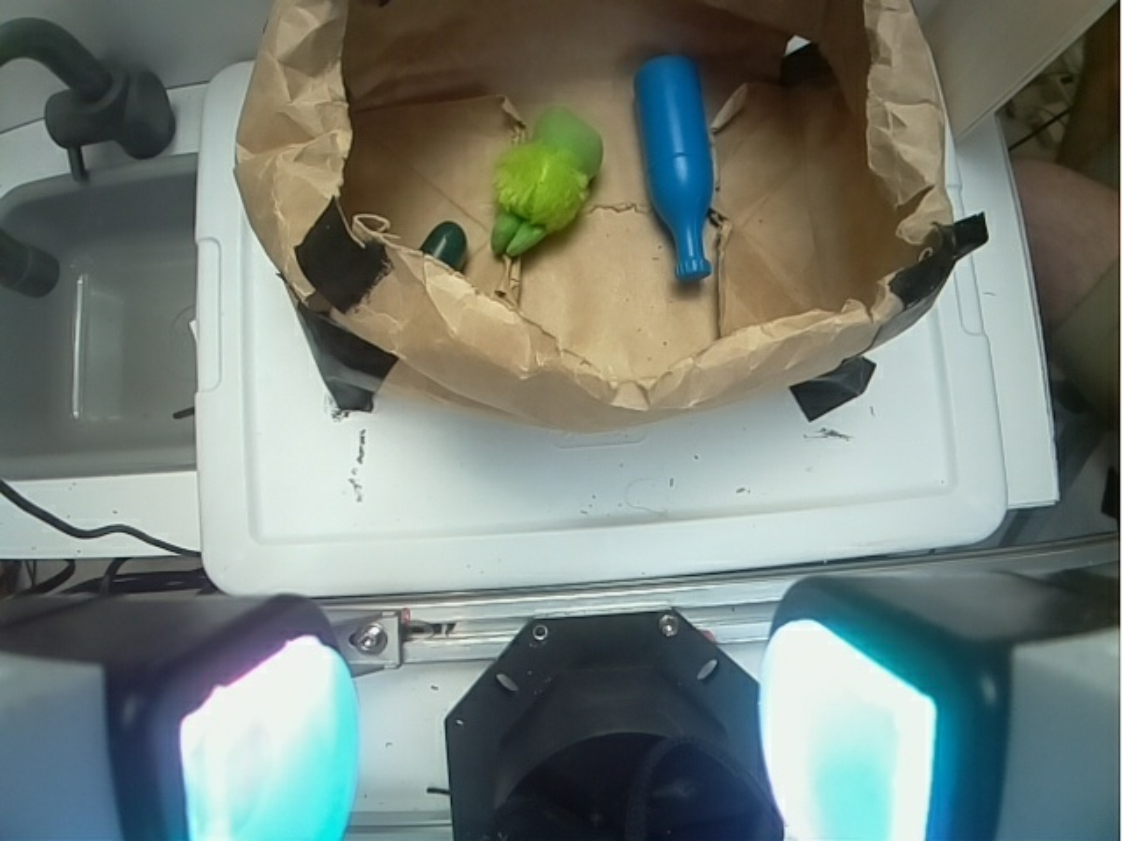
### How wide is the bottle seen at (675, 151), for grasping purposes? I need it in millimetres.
33 millimetres wide.

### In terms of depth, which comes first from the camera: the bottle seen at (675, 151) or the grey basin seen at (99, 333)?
The bottle sits closer.

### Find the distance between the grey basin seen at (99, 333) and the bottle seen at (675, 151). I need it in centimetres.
They're about 39 centimetres apart.

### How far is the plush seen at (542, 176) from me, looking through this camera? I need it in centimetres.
Approximately 27 centimetres.

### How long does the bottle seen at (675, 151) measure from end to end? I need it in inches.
I'd say 4 inches.

